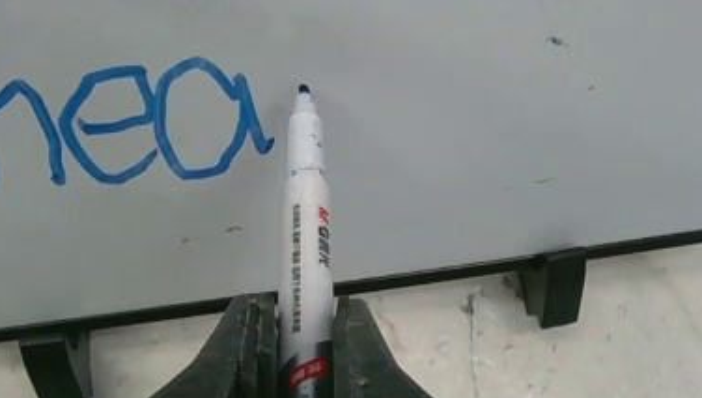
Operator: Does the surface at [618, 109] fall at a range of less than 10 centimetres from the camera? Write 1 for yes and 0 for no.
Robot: 0
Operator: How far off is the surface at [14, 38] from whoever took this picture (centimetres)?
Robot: About 18.4 centimetres from the camera.
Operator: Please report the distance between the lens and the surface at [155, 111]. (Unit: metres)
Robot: Looks like 0.203 metres.
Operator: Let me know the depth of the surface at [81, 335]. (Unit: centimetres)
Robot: 25.2 centimetres.
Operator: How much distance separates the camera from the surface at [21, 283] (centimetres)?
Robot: 23.0 centimetres.
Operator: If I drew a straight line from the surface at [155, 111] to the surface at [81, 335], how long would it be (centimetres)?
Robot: Somewhere around 8.9 centimetres.
